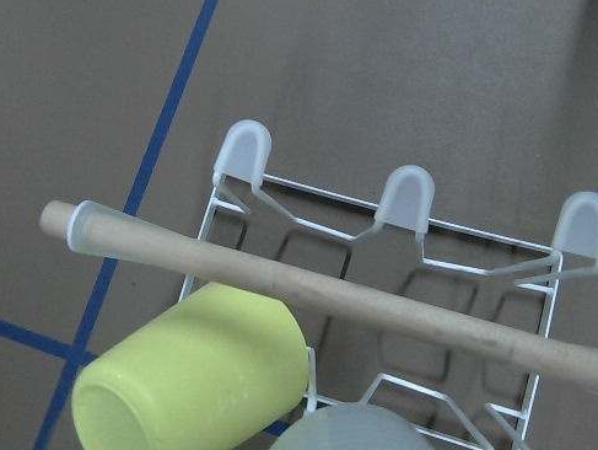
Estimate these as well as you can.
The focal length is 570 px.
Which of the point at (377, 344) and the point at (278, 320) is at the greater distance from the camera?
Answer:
Farther: the point at (377, 344)
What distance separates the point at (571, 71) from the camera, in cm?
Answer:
The depth is 37.9 centimetres.
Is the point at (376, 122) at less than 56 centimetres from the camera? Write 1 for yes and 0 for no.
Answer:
1
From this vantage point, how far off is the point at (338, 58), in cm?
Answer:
39.7 centimetres, roughly.
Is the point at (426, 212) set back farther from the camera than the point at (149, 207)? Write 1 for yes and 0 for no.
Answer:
0
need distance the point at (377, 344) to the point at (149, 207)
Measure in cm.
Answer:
approx 18.1 centimetres
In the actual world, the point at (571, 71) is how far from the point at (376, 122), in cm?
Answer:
That's roughly 13.6 centimetres.
